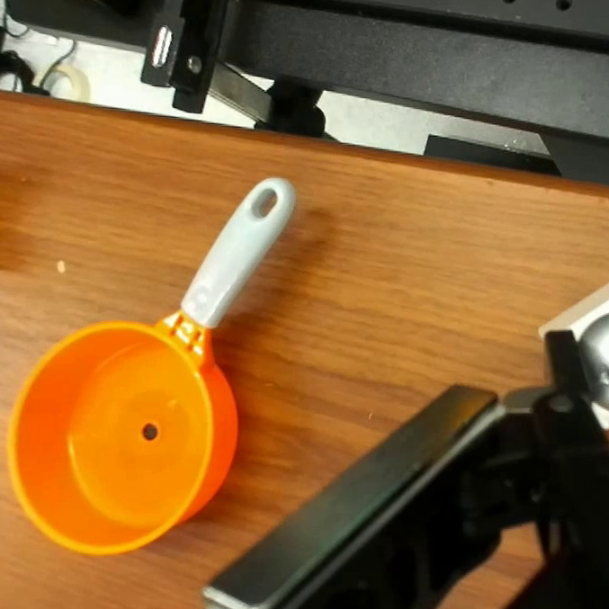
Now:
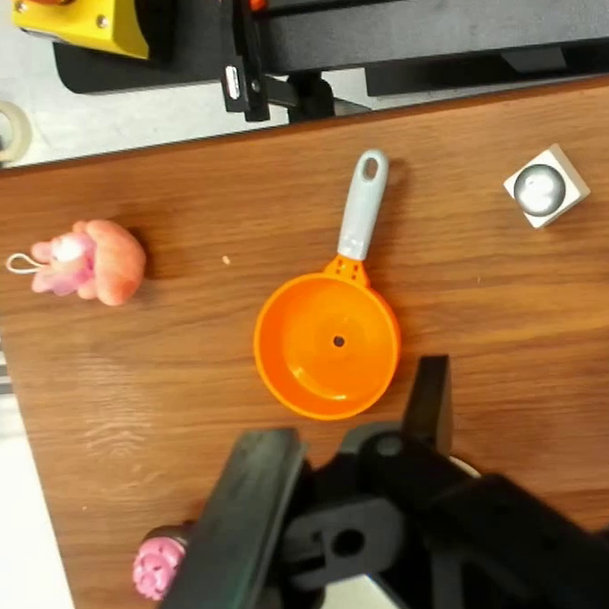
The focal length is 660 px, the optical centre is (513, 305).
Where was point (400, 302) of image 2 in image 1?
[255, 408]
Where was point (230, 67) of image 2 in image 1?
[166, 28]
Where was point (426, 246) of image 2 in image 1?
[316, 340]
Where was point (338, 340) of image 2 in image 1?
[150, 430]
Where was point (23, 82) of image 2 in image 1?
[105, 57]
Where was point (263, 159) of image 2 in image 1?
[155, 153]
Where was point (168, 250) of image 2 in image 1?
out of view
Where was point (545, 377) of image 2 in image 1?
hidden
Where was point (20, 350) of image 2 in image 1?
out of view
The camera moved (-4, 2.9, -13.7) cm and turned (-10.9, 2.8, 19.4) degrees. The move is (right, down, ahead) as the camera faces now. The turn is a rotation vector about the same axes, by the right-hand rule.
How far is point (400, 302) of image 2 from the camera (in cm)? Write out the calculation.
Match in image 1: (255, 408)
Lens distortion: small
Corrected for the turn = (255, 408) rotated by (10.9, -2.8, -19.4) degrees = (252, 369)
Disparity in x = 252 - 400 = -148 px
Pixels from centre = 252 - 513 = -261 px
Depth = (focal length * move right - pixels from centre * move ahead) / disparity = (660 * (-4) - (-261) * (-13.7)) / (-148) = (-2640 - 3575.7) / (-148) = -6215.7 / (-148) = 42.0 cm
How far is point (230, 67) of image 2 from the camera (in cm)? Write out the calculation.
Match in image 1: (166, 28)
Lens distortion: small
Corrected for the turn = (166, 28) rotated by (10.9, -2.8, -19.4) degrees = (-14, 16)
Disparity in x = -14 - 230 = -244 px
Pixels from centre = -14 - 513 = -527 px
Depth = (focal length * move right - pixels from centre * move ahead) / disparity = (660 * (-4) - (-527) * (-13.7)) / (-244) = (-2640 - 7219.9) / (-244) = -9859.9 / (-244) = 40.4 cm
